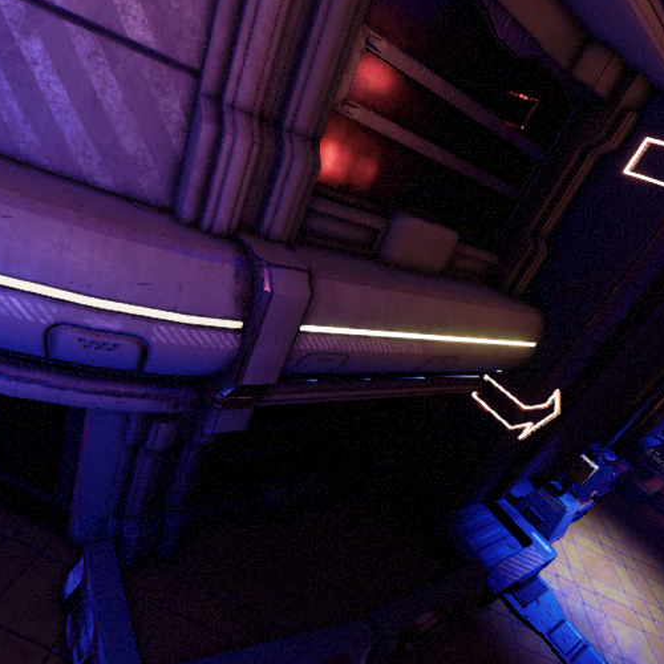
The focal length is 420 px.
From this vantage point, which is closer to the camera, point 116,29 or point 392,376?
point 116,29

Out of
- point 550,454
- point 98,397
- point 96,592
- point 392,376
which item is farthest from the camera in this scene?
point 550,454

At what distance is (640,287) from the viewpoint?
22.8 feet

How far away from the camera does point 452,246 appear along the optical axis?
219 inches

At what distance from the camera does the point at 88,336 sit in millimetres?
2895

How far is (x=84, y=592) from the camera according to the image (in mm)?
4426

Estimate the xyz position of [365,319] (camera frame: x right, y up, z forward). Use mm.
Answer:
(328, 103, 4168)

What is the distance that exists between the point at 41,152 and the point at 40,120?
211 mm

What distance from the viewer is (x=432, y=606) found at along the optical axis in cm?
564

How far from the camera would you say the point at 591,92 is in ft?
18.3

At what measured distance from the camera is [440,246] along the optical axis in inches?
214

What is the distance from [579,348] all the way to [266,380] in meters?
5.13

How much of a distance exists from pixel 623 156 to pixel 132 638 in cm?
824

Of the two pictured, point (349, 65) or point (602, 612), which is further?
point (602, 612)

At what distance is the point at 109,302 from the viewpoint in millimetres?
2891

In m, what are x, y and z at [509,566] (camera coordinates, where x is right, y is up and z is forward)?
(3.27, -4.35, 7.53)

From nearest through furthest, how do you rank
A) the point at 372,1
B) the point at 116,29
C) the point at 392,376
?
1. the point at 116,29
2. the point at 372,1
3. the point at 392,376

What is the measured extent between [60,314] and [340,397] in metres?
3.18

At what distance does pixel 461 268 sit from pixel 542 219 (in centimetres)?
141

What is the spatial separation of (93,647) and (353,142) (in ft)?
18.9

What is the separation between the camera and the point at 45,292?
2765mm

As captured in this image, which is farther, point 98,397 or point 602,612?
point 602,612

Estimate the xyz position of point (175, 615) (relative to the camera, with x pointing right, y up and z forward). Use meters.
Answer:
(-1.99, -3.62, 5.10)
